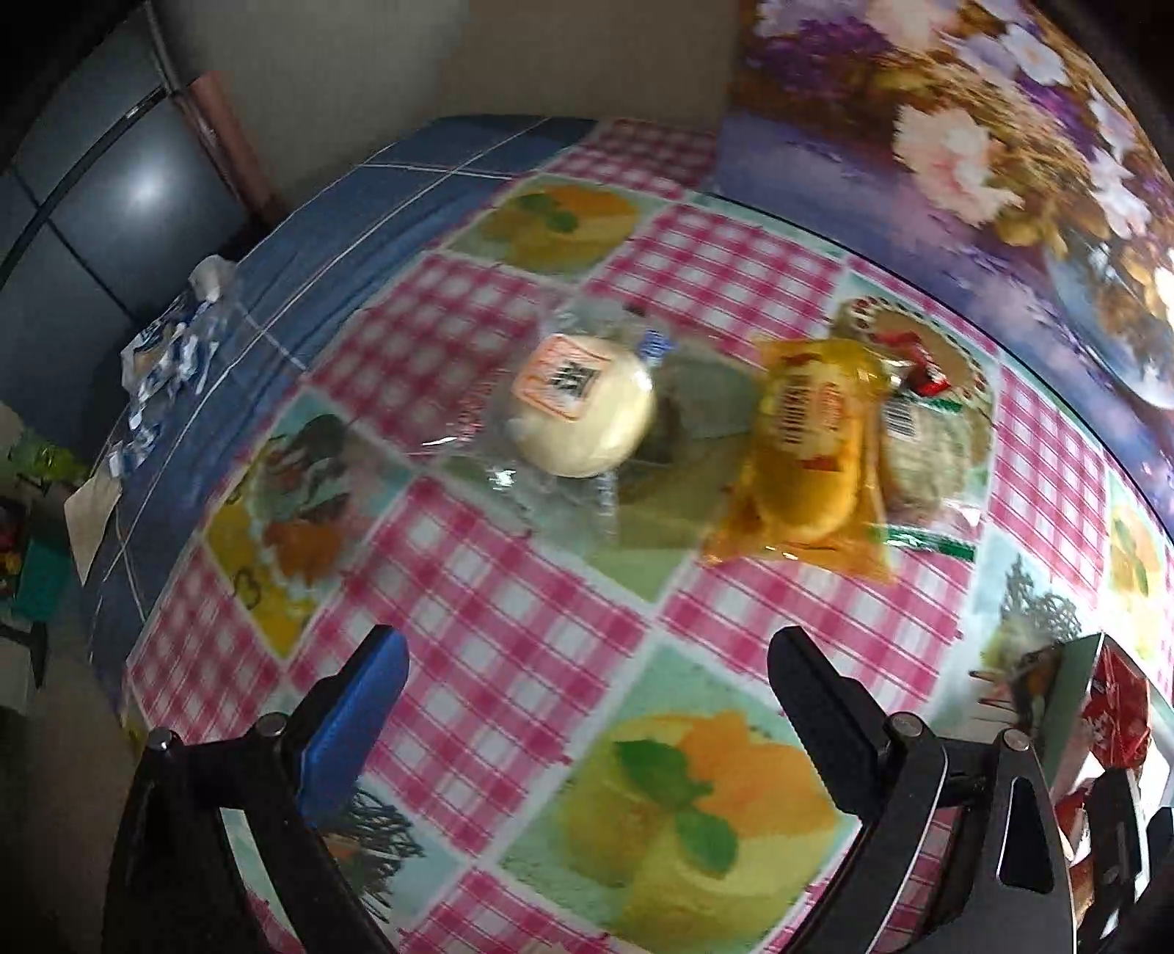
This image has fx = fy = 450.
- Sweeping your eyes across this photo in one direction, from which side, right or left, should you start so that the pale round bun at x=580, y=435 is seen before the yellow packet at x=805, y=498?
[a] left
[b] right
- [a] left
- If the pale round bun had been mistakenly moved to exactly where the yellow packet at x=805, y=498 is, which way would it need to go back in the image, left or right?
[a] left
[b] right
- [a] left
